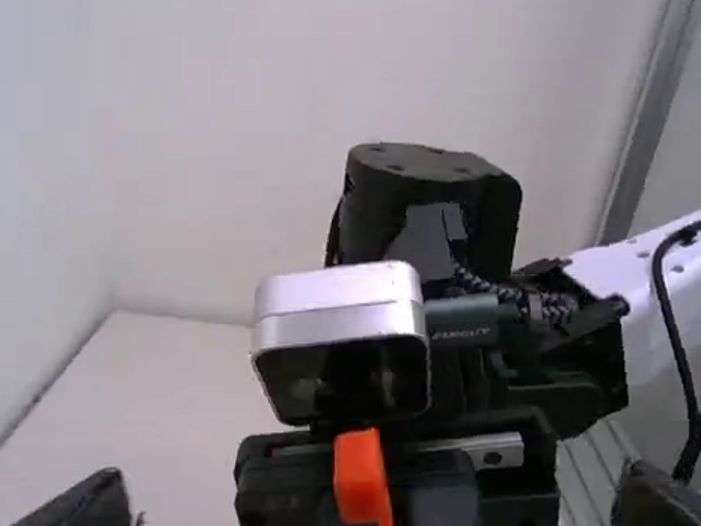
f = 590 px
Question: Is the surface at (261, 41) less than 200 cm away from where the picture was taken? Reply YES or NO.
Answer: YES

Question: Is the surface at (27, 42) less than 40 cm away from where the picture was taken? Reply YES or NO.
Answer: NO

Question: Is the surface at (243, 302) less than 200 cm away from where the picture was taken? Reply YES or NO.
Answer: YES

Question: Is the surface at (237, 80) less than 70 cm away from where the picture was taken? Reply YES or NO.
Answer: NO

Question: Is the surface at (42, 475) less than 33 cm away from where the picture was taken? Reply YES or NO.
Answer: NO

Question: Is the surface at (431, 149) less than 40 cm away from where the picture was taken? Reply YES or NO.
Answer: YES

